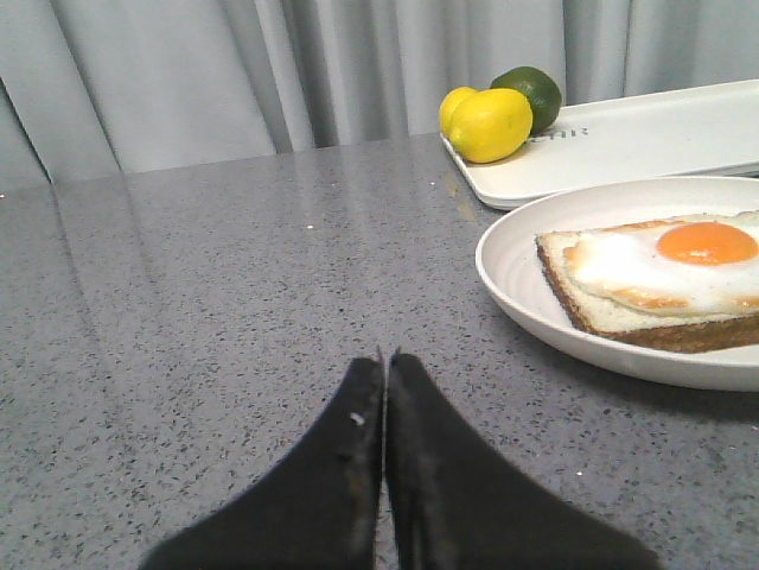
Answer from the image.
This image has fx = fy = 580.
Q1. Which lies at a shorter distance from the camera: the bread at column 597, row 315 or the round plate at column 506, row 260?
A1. the bread

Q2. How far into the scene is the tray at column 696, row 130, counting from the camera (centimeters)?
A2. 53.3 cm

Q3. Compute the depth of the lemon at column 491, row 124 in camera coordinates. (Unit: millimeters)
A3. 503 mm

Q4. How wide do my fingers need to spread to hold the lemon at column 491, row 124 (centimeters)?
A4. 7.3 cm

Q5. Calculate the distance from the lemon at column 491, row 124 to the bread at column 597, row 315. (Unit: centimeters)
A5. 29.2 cm

